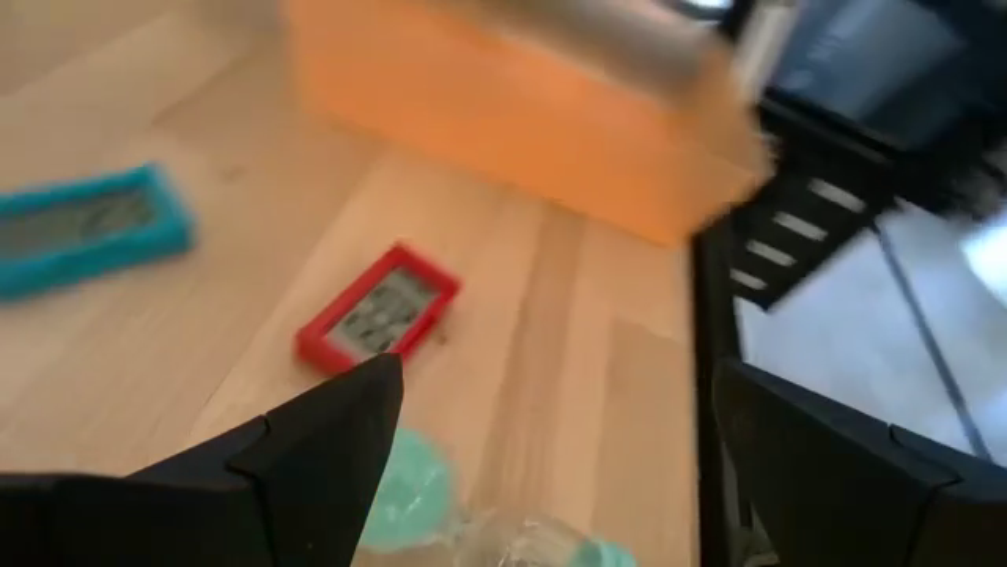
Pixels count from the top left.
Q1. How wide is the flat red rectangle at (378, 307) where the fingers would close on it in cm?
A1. 3.6 centimetres

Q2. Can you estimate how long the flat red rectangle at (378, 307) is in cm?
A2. 6.2 centimetres

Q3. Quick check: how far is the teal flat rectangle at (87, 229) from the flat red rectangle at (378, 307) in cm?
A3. 10.3 centimetres

